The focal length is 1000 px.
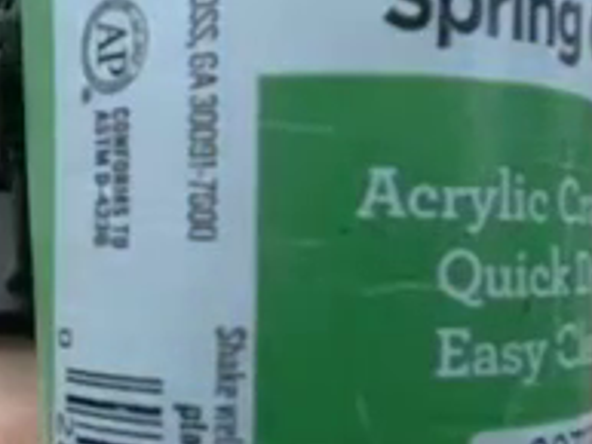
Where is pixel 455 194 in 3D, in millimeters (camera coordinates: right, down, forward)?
(10, -2, 64)

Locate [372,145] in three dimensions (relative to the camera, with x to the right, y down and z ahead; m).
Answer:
(0.004, -0.005, 0.062)

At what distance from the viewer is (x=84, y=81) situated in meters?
0.067

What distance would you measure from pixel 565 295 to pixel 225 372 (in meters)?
0.024

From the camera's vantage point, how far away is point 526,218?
0.218 ft

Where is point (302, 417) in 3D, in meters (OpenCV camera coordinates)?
(0.000, 0.012, 0.062)

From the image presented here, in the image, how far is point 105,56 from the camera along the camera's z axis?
6.6 centimetres

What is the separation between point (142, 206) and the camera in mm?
64

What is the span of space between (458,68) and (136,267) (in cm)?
2.4

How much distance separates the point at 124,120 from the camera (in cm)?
6.5

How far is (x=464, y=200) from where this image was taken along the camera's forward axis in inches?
2.52

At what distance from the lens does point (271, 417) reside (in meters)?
0.062

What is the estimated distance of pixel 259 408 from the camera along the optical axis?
0.062m

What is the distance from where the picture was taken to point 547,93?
0.223 ft
